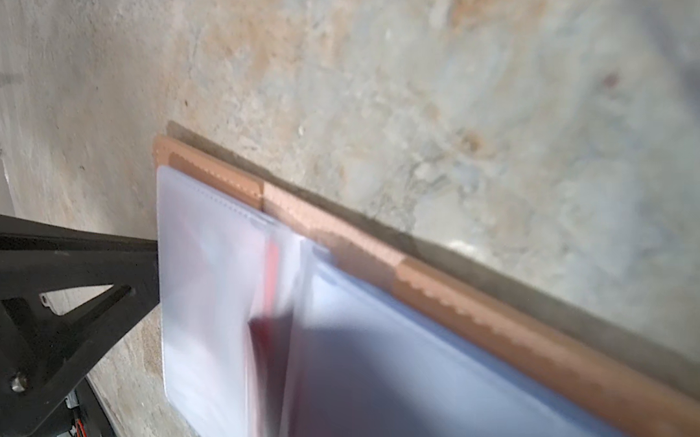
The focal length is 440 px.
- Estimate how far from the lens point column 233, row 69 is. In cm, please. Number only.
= 11.6
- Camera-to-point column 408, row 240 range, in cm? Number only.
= 8.7
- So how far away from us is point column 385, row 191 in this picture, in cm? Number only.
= 8.8
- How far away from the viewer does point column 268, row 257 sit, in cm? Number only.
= 11.5
